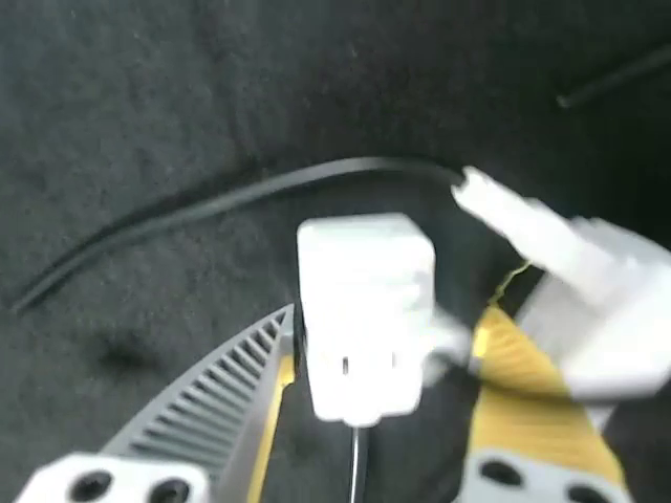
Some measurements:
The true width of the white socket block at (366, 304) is 0.028 meters.
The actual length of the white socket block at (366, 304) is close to 0.049 meters.
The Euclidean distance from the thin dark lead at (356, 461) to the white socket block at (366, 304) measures 0.075 meters.
